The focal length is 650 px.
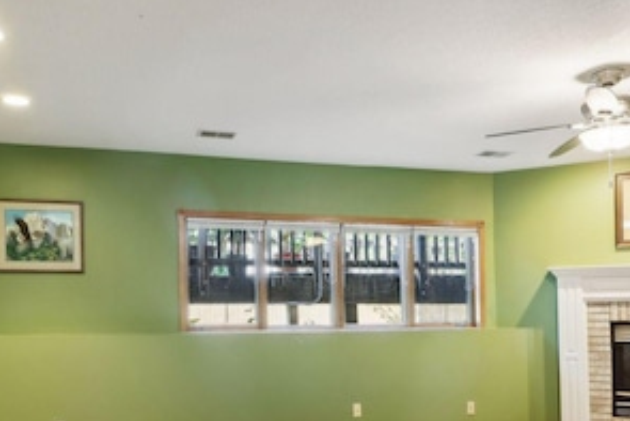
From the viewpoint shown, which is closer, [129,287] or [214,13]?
[214,13]

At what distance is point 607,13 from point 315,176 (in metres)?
3.18

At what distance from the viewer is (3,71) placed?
11.6 feet

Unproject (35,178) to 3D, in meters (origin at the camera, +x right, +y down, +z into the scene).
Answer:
(-2.23, -0.24, 5.07)

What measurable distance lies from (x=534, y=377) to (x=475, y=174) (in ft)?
6.63

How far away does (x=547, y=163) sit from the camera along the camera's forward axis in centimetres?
618

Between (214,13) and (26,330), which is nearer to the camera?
(214,13)

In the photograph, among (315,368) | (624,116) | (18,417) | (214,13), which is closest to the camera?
(214,13)

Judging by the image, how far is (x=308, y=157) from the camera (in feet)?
18.8

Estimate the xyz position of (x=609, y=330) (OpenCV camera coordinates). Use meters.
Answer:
(2.60, 1.08, 5.83)

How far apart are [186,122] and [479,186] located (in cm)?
314

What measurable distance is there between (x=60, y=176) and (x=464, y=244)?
12.4 ft

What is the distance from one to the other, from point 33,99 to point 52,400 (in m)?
2.27

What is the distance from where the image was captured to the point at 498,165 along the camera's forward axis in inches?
246

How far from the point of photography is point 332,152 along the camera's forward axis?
5.61 metres

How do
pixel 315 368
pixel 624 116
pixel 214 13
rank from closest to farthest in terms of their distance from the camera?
pixel 214 13
pixel 624 116
pixel 315 368

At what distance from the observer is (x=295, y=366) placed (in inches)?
214

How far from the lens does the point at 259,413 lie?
527 centimetres

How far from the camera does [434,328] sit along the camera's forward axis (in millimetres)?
6135

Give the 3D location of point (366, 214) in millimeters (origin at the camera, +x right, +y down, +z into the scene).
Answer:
(460, 64, 6063)

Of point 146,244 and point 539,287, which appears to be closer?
point 146,244

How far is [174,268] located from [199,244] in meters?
0.33

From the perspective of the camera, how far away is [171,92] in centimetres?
397
